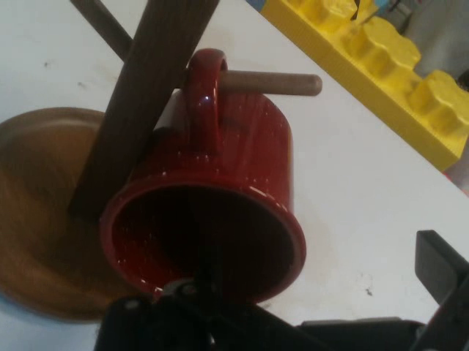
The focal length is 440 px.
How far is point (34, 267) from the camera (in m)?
0.244
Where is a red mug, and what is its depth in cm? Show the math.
Position in the image: (217, 145)
Opposite edges: (147, 151), (304, 241)
Span in the image = sqrt((304 - 147)**2 + (241 - 151)**2) = 181 px
Physical span ~ 8.3 cm
Distance = focal length * physical span / span in the image = 440 * 8.3 / 181 = 20.2 cm
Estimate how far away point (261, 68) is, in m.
0.484
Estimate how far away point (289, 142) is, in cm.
24.5
